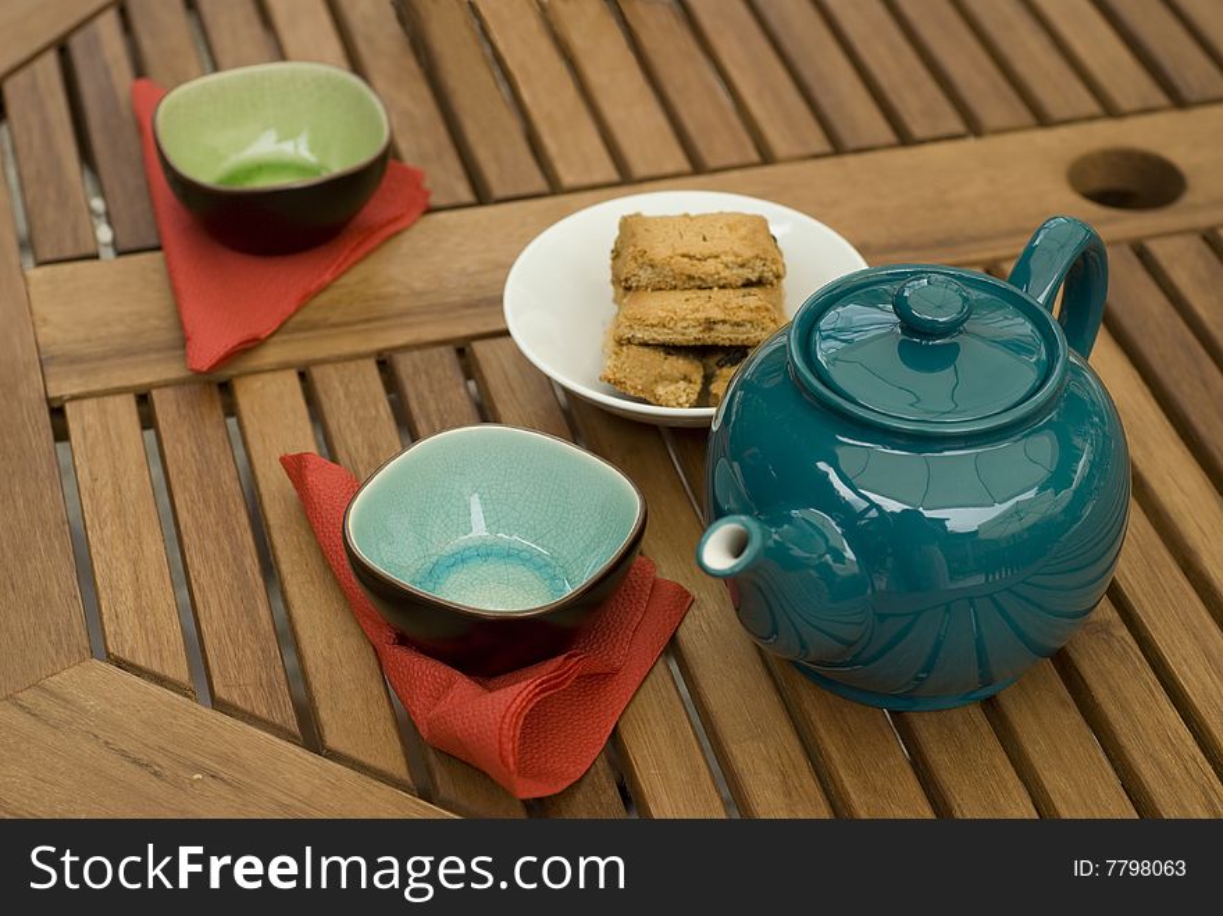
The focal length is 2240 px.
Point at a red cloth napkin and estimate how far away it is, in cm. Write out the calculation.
Position in the image: (520, 701)
Edges: (281, 462), (614, 720)
Size in the image = sqrt((614 - 281)**2 + (720 - 462)**2) = 421 px
Actual size ~ 16.2 cm
Distance from the camera = focal length * actual size / size in the image = 2240 * 16.2 / 421 = 86.2 cm
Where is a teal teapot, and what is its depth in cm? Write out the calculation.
Position in the image: (922, 476)
Edges: (809, 676), (1072, 221)
Size in the image = sqrt((1072 - 809)**2 + (676 - 221)**2) = 526 px
Actual size ~ 18.4 cm
Distance from the camera = focal length * actual size / size in the image = 2240 * 18.4 / 526 = 78.4 cm
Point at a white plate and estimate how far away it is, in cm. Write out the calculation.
Position in the image: (588, 307)
Edges: (507, 324), (835, 232)
Size in the image = sqrt((835 - 507)**2 + (324 - 232)**2) = 341 px
Actual size ~ 15.2 cm
Distance from the camera = focal length * actual size / size in the image = 2240 * 15.2 / 341 = 99.8 cm
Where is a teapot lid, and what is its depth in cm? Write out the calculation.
Position in the image: (927, 349)
Edges: (791, 338), (1063, 360)
Size in the image = sqrt((1063 - 791)**2 + (360 - 338)**2) = 273 px
Actual size ~ 9.6 cm
Distance from the camera = focal length * actual size / size in the image = 2240 * 9.6 / 273 = 78.8 cm
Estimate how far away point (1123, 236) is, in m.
1.066
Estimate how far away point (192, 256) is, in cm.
104.6
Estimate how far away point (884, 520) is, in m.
0.775
